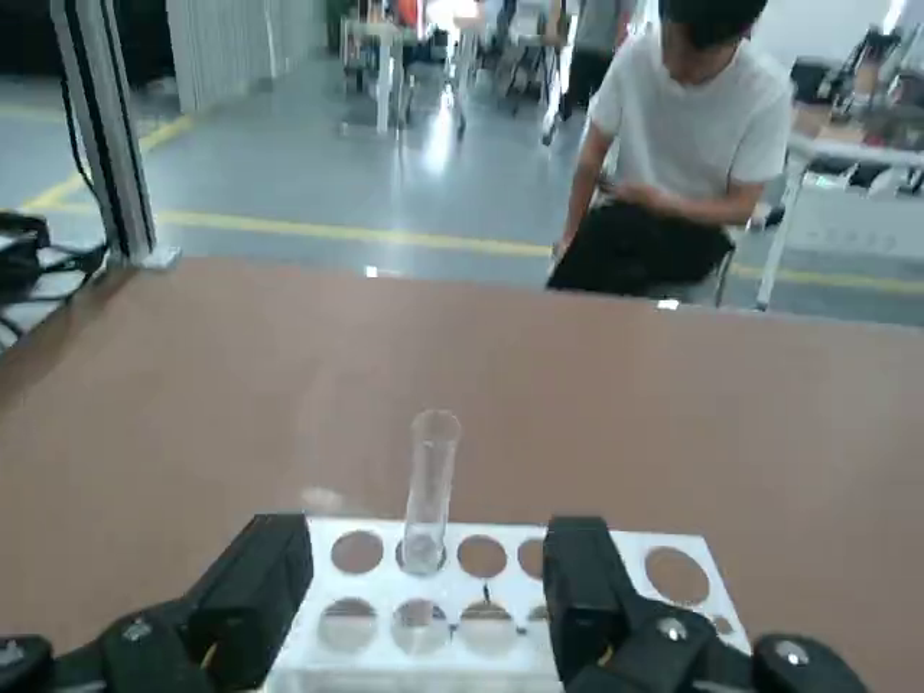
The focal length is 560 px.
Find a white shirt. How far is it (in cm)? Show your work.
Pixel: (680, 137)
Edge pixels: (591, 107), (791, 126)
Apparent span = sqrt((791 - 591)**2 + (126 - 107)**2) = 201 px
Actual span ~ 47.3 cm
Distance from the camera = focal length * actual span / apparent span = 560 * 47.3 / 201 = 131.8 cm
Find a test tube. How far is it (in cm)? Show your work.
Pixel: (429, 487)
Edge pixels: (408, 490), (450, 493)
Apparent span = sqrt((450 - 408)**2 + (493 - 490)**2) = 42 px
Actual span ~ 1.7 cm
Distance from the camera = focal length * actual span / apparent span = 560 * 1.7 / 42 = 22.7 cm
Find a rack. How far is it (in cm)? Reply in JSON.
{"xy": [657, 572], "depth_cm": 26.4}
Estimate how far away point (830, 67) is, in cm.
206.5
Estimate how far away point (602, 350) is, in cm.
60.5
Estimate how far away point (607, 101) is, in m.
1.420
